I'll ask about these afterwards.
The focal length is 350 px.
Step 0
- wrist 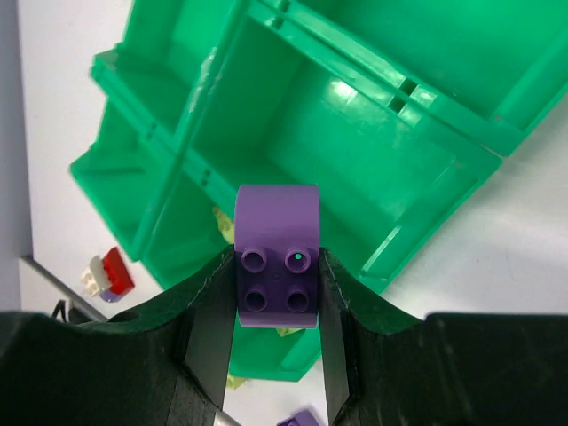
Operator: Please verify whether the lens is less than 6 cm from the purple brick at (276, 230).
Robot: no
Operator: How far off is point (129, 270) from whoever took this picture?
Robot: around 48.1 cm
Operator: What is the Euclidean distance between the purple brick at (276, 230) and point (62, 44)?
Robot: around 52.8 cm
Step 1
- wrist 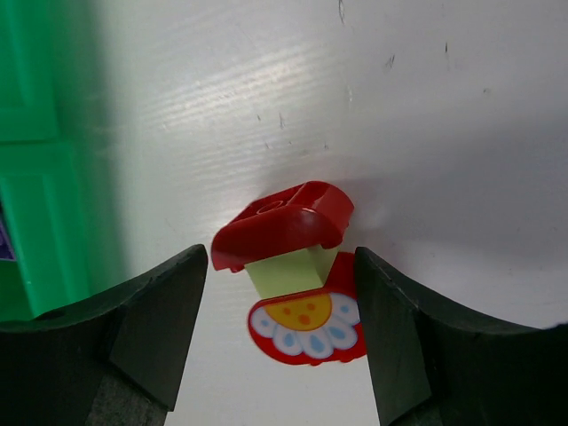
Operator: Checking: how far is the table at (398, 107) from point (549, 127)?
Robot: around 5.5 cm
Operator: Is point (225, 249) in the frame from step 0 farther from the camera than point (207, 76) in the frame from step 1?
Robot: no
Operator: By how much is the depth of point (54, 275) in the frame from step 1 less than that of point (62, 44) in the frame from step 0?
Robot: 29.1 cm
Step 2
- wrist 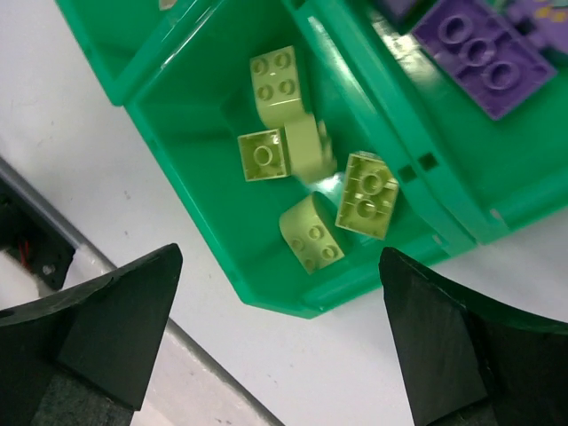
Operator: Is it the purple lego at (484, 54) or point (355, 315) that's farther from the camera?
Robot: point (355, 315)
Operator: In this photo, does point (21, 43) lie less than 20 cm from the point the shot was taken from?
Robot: no
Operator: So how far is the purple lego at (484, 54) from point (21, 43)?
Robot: around 42.3 cm
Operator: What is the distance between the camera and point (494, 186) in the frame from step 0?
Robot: around 22.7 cm
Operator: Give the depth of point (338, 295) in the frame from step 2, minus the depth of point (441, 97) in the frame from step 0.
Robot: 5.6 cm
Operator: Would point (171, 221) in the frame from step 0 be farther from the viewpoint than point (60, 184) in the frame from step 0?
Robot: no
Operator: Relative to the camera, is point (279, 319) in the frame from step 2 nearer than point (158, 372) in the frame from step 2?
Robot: yes
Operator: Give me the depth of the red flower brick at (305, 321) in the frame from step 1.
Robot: around 15.3 cm
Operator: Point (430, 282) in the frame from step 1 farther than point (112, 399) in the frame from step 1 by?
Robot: around 9.0 cm
